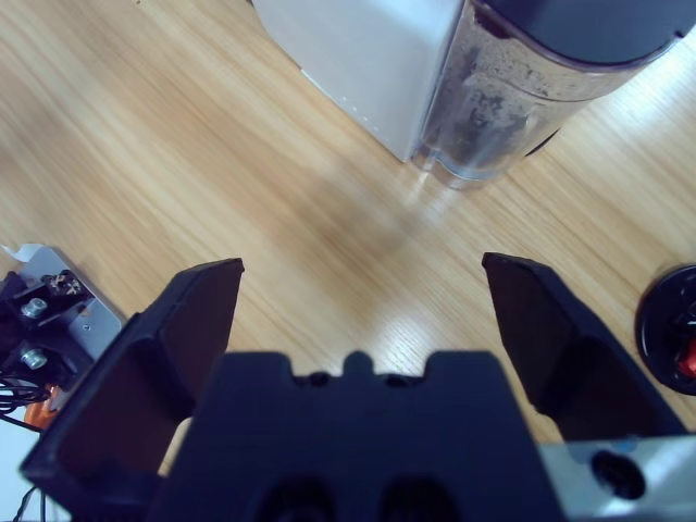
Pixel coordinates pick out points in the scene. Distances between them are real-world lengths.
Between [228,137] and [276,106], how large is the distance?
0.167ft

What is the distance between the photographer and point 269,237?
28.4 cm

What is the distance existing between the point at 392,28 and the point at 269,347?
9.48 inches

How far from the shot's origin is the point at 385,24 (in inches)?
6.03

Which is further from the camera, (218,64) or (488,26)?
(218,64)

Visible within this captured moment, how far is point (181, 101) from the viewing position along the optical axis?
0.948ft

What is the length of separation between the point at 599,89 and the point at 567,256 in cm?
18.0

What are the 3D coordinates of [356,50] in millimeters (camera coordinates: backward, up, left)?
(-191, 134, 0)

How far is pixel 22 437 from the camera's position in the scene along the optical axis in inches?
11.20

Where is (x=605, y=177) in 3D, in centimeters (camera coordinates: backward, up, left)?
(-27.5, 8.5, -21.3)

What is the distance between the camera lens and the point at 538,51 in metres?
0.12

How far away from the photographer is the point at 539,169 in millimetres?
277

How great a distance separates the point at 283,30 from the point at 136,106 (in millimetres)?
153

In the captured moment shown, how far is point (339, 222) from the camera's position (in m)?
0.28

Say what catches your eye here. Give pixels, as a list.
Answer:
- water tank (521,97)

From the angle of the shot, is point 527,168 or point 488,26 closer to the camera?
point 488,26

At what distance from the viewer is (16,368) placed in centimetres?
24.5
